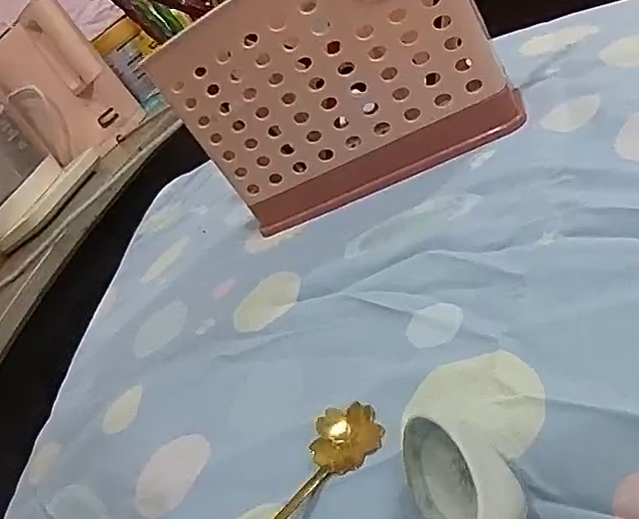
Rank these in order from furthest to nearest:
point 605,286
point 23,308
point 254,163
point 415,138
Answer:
point 23,308 > point 254,163 > point 415,138 > point 605,286

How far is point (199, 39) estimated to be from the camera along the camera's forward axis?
0.338 m

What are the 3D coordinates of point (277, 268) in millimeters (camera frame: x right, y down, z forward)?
(-25, 5, 362)

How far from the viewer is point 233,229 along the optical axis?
46.0 cm

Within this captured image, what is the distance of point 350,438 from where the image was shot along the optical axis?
211 millimetres

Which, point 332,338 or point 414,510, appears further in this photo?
point 332,338

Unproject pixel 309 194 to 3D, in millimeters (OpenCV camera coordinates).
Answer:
(-8, -41, 391)

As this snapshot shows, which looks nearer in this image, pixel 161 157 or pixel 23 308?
pixel 23 308

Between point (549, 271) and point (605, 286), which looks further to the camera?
point (549, 271)

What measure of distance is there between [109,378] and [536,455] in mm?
311

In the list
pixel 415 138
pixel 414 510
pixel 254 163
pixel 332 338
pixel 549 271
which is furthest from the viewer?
pixel 254 163

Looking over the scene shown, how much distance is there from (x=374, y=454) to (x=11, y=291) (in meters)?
0.473

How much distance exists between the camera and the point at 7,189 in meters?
0.725

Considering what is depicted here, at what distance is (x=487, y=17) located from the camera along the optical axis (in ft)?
2.210

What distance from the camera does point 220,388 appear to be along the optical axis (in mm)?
301

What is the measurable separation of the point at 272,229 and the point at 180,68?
12.3 cm

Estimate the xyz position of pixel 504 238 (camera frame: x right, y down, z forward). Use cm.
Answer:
(7.8, -1.0, 25.8)

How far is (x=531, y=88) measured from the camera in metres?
0.371

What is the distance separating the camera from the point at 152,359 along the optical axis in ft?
1.233

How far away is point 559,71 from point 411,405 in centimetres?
26.5

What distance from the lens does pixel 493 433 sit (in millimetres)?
183

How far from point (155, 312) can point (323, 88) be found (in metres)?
0.193
